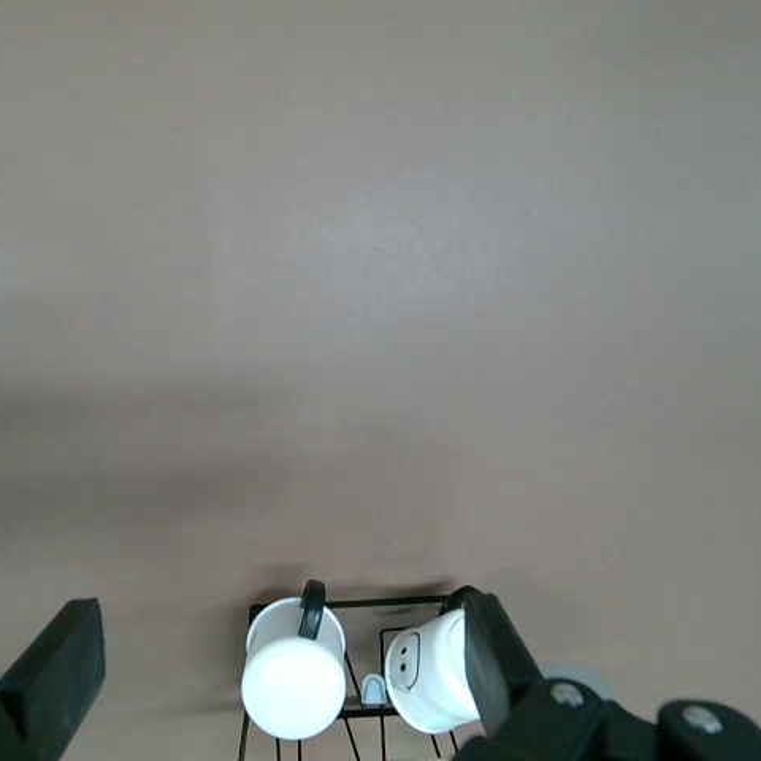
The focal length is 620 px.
In the end effector frame, the vertical misalignment between the approach axis and the cup located at [295, 680] is 8.8 in down.
Along the tool axis, the cup located at [295, 680] sits beyond the tool tip by 12.4 in.
